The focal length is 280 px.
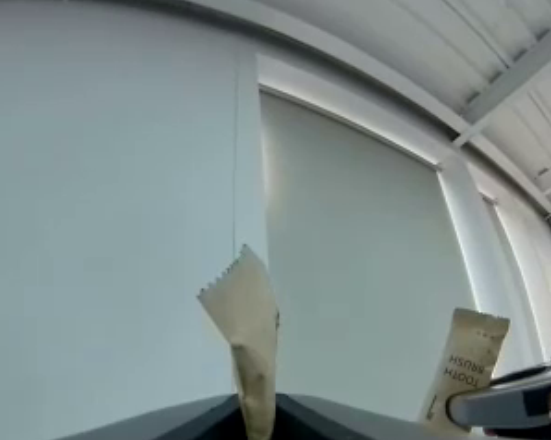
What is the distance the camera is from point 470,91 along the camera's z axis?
192.0 cm

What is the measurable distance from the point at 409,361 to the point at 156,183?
1.130 meters

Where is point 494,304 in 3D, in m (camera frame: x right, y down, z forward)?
(1.381, 0.484, 1.462)

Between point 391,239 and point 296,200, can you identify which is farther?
point 391,239

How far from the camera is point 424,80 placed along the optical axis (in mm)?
1864

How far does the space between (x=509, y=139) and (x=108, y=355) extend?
325.3 centimetres

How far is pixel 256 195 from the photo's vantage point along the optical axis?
82.8cm

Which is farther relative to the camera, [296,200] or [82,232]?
[296,200]

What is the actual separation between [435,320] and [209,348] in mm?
1142

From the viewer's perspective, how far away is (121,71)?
87.8 cm

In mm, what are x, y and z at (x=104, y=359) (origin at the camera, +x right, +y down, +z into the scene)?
(-330, 262, 440)

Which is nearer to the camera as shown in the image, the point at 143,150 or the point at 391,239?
the point at 143,150

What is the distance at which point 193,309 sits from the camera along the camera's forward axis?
573 mm

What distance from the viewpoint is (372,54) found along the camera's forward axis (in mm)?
1709

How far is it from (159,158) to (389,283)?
3.360 feet

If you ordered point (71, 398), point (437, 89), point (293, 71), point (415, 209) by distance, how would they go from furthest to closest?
point (437, 89), point (415, 209), point (293, 71), point (71, 398)

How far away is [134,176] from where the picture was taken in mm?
682

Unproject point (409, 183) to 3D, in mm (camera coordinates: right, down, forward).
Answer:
(862, -246, 1736)

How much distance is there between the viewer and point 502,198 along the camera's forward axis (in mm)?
2486

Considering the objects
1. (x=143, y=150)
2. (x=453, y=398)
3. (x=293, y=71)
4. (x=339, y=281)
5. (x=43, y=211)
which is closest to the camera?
(x=453, y=398)

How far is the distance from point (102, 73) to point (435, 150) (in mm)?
2154

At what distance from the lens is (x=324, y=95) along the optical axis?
63.03 inches

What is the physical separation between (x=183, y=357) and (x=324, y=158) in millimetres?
1164
